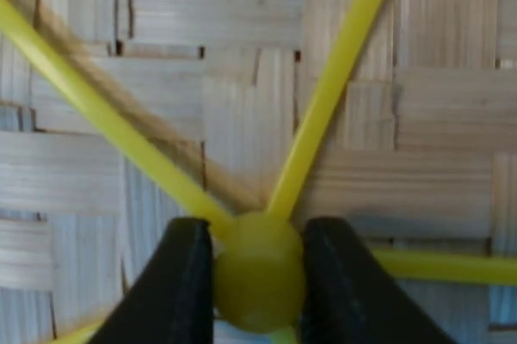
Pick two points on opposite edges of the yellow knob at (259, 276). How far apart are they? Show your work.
True span ≈ 1.6 cm
Edges: (259, 212), (259, 333)
Span in pixels = 333 - 212 = 121 px
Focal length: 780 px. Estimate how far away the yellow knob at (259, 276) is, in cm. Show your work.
Distance = focal length × true span / span in pixels = 780 × 1.6 / 121 = 10.3 cm
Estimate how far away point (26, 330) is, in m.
0.123
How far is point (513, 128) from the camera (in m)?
0.112
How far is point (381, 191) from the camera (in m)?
0.114
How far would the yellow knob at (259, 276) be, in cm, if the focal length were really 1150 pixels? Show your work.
Distance = focal length × true span / span in pixels = 1150 × 1.6 / 121 = 15.2 cm
